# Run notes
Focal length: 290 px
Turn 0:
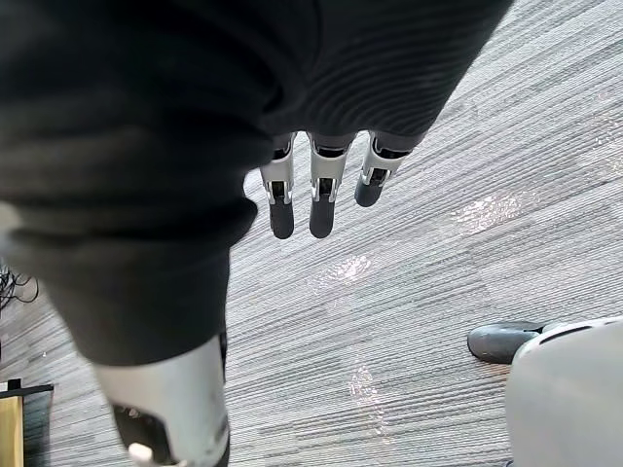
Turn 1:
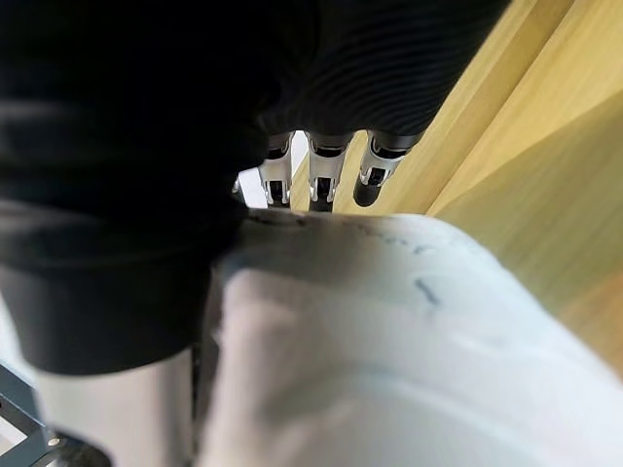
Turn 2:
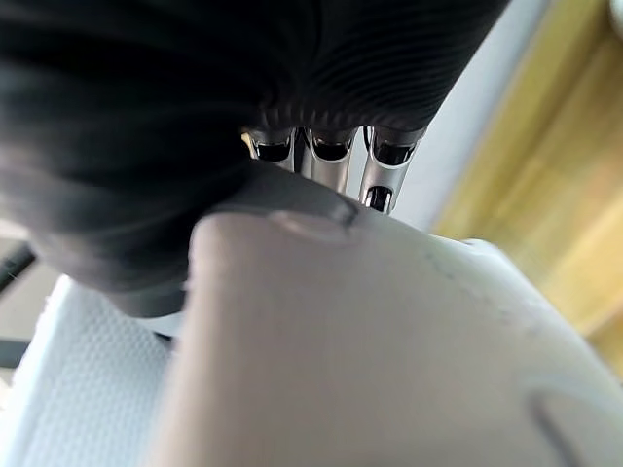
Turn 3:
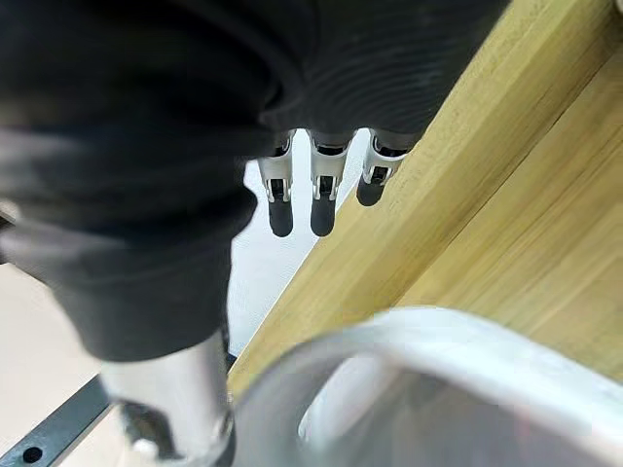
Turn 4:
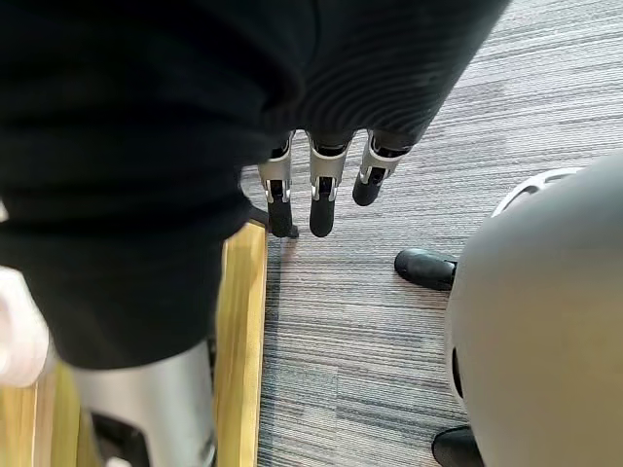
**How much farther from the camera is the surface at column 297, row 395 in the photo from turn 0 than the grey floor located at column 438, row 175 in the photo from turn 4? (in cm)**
14.0 centimetres

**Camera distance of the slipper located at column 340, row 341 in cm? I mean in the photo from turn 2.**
about 5.8 centimetres

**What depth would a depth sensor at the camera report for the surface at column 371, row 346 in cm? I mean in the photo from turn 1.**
about 6.1 centimetres

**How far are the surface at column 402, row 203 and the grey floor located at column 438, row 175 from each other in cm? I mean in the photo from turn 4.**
about 7.8 centimetres

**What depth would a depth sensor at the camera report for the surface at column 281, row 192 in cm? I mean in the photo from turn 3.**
about 14.9 centimetres

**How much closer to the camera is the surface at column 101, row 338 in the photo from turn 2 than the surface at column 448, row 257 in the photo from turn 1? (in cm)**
2.2 centimetres

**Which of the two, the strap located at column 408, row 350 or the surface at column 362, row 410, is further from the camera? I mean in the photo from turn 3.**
the surface at column 362, row 410

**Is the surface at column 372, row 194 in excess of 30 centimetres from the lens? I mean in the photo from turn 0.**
no

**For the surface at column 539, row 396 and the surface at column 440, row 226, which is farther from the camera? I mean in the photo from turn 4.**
the surface at column 440, row 226

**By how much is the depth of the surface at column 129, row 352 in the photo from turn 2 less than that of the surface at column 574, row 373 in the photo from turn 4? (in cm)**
5.1 centimetres

